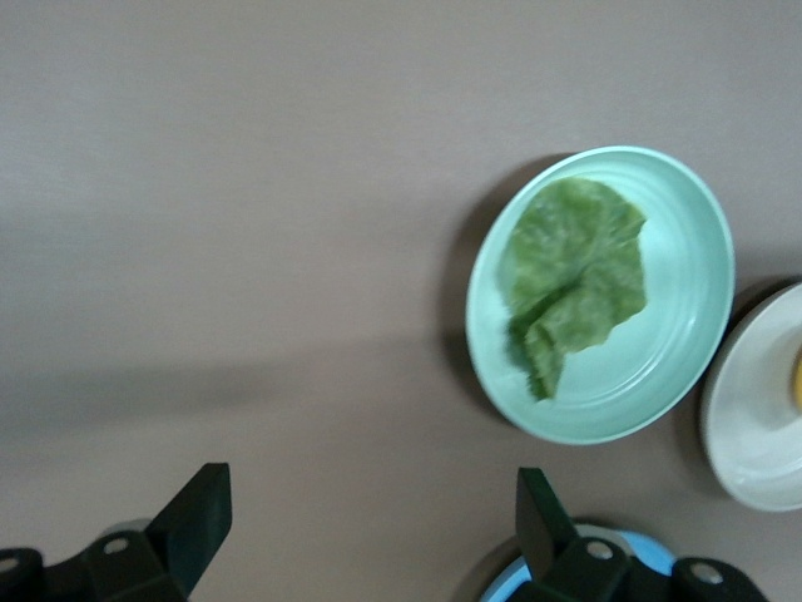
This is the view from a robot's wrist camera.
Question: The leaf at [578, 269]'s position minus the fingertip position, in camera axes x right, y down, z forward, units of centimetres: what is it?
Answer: (12.3, -8.6, 14.9)

